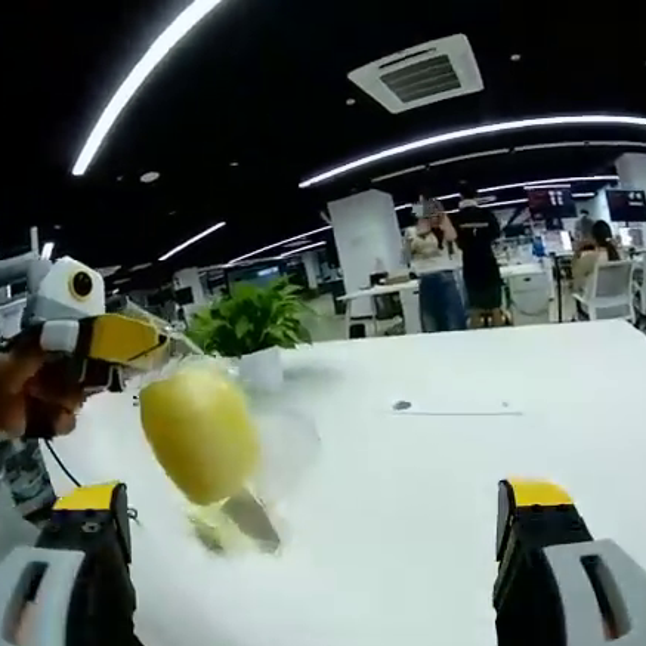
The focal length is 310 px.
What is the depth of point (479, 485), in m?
0.333
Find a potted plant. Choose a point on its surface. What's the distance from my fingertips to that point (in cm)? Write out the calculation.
Where the fingertips would meet: at (339, 477), depth: about 12.8 cm
Potted plant: at (253, 321), depth: about 83.2 cm
Ahead = object depth - fingertip depth = 83.2 - 12.8 = 70.4 cm
Right of the fingertips: about -17.3 cm
Down from the fingertips: about -13.4 cm
Straight-line distance = sqrt(ahead^2 + right^2 + down^2) = sqrt(70.4^2 + (-17.3)^2 + (-13.4)^2) = 73.7 cm
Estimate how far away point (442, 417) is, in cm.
52.6
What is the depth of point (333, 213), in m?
5.246
